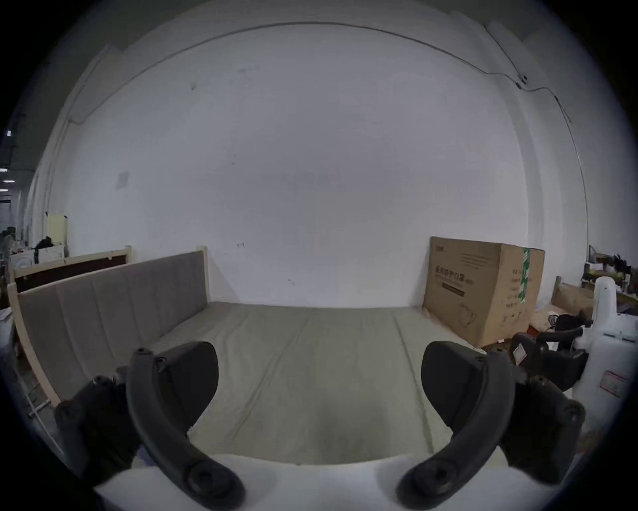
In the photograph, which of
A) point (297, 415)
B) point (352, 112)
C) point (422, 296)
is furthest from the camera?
point (422, 296)

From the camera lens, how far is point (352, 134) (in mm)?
1030

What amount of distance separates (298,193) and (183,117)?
1.25 meters

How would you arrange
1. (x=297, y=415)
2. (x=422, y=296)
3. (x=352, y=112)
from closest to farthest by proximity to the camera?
(x=297, y=415) < (x=352, y=112) < (x=422, y=296)

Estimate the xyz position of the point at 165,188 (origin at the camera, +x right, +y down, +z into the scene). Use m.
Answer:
(-1.175, -0.522, 1.072)

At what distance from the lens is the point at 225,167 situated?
1.06 metres

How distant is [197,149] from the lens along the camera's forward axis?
41.07 inches

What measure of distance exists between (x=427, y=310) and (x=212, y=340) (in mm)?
1260

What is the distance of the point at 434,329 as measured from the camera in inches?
33.14

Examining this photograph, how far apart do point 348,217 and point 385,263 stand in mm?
374

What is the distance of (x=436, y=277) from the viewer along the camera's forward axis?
1.06 metres

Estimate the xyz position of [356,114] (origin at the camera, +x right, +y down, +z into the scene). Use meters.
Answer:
(0.244, -0.935, 1.006)

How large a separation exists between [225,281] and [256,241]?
354mm

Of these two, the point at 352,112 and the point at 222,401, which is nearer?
the point at 222,401

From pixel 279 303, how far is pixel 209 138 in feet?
4.18

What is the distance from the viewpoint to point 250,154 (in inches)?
41.39

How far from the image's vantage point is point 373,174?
1069mm

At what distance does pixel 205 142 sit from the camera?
103.8 centimetres

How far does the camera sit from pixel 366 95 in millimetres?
979

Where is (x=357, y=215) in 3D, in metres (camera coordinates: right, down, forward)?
(0.229, -0.247, 1.106)

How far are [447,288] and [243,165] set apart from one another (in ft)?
4.79

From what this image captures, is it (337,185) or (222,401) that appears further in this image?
(337,185)

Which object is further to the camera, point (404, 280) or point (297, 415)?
point (404, 280)
